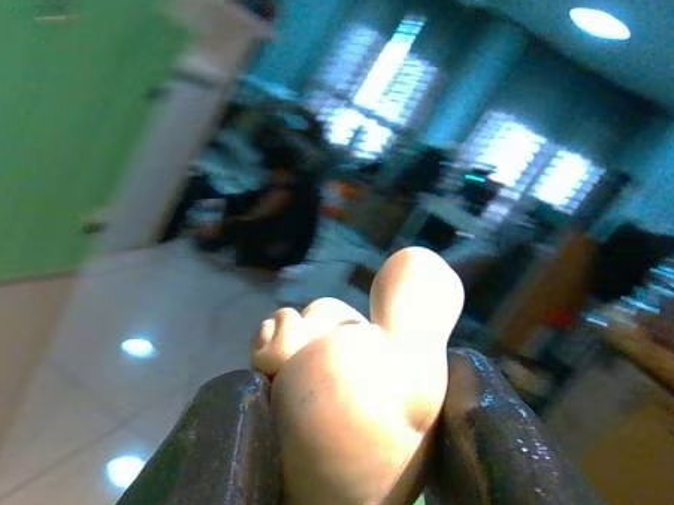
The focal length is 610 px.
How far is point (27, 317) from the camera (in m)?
0.803
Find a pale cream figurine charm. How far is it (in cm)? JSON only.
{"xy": [362, 390], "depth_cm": 8.2}
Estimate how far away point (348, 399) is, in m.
0.081
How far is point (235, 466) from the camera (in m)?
0.069
